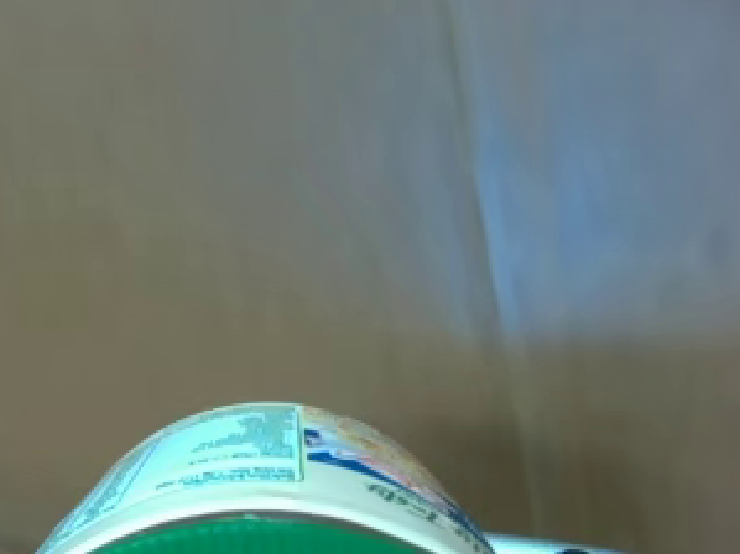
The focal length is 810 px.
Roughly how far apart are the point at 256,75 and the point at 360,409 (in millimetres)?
98

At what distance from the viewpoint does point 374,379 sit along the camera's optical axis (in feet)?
0.710

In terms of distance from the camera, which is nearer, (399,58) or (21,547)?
(399,58)

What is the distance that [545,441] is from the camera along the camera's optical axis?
0.694ft

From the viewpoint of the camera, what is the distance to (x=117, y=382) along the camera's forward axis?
0.251 metres

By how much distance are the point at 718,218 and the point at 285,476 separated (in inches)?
4.63

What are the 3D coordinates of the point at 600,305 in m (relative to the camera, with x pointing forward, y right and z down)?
(0.182, 0.050, 0.006)

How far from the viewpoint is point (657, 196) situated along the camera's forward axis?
164 millimetres

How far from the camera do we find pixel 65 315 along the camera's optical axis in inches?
9.44

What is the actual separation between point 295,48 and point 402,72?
0.023 metres

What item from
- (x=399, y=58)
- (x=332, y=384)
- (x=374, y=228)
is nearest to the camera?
(x=399, y=58)

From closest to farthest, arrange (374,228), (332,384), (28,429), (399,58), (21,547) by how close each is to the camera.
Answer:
(399,58), (374,228), (332,384), (28,429), (21,547)

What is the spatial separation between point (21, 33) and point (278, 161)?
0.227 feet

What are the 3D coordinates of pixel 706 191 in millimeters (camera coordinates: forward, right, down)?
(161, 64, -16)

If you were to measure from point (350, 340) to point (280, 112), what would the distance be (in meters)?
0.064

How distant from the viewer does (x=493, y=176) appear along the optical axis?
17.2 centimetres

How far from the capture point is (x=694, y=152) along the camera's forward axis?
0.157 metres

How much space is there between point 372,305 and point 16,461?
0.593 feet

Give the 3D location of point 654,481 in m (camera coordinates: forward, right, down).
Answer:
(0.208, 0.071, 0.051)

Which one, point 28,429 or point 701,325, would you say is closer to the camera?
point 701,325

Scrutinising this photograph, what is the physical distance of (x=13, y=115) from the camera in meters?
0.200

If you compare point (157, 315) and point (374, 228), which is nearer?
point (374, 228)

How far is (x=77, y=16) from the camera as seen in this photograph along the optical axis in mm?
177
